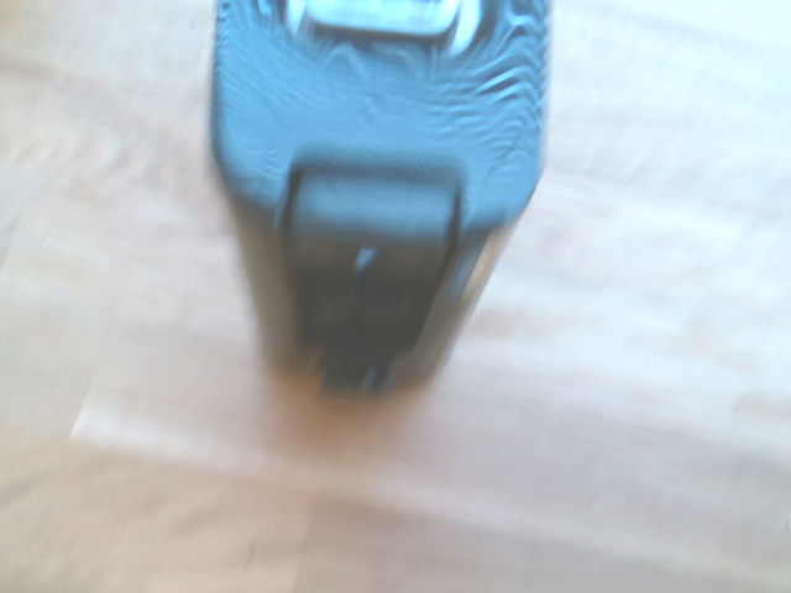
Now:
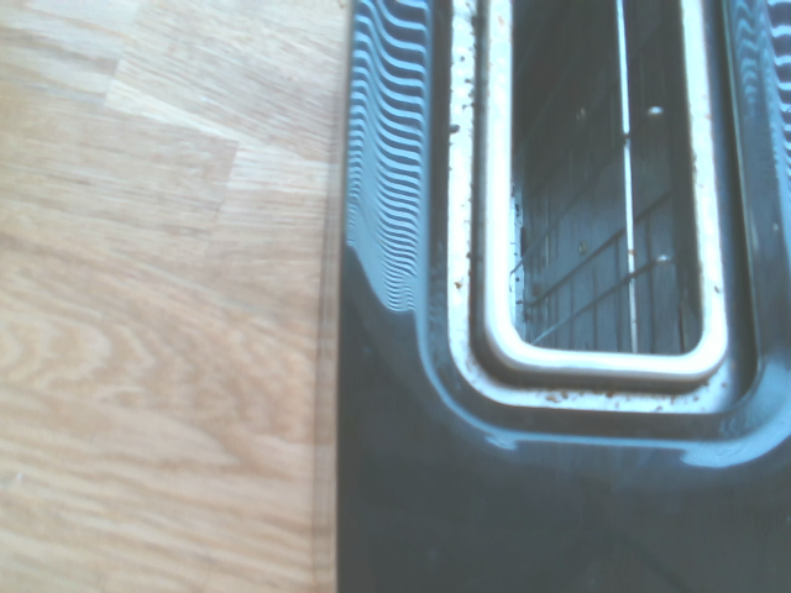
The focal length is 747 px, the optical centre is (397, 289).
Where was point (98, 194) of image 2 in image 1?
[112, 36]
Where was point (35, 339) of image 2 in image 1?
[67, 137]
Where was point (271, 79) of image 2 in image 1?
out of view
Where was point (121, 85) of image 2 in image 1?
out of view
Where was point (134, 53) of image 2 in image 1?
out of view
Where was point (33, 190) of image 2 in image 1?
[65, 34]
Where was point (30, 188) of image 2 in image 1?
[62, 32]
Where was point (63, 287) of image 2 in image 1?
[87, 101]
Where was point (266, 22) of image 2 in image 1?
out of view
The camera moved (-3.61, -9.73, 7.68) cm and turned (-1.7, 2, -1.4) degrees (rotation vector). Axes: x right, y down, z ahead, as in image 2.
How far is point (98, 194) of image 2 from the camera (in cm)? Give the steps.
In image 1: (112, 36)
Lens distortion: small
With the camera's turn undone = (112, 36) rotated by (1.7, -2, 1.4) degrees = (85, 0)
Shift in y = 0 − 194 = -194 px
Pixels from centre = 0 − 289 = -289 px
Depth = (focal length × move down − pixels from centre × move ahead) ÷ shift = (747 × (-9.73) − (-289) × 7.68) ÷ (-194) = (-7268.31 − (-2219.52)) ÷ (-194) = -5048.79 ÷ (-194) = 26.0 cm
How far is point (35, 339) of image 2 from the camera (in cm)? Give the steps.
In image 1: (67, 137)
Lens distortion: small
With the camera's turn undone = (67, 137) rotated by (1.7, -2, 1.4) degrees = (37, 103)
Shift in y = 103 − 339 = -236 px
Pixels from centre = 103 − 289 = -186 px
Depth = (focal length × move down − pixels from centre × move ahead) ÷ shift = (747 × (-9.73) − (-186) × 7.68) ÷ (-236) = (-7268.31 − (-1428.48)) ÷ (-236) = -5839.83 ÷ (-236) = 24.7 cm
